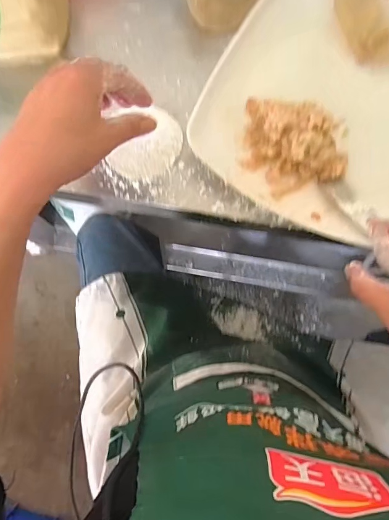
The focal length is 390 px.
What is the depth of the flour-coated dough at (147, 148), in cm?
39.5
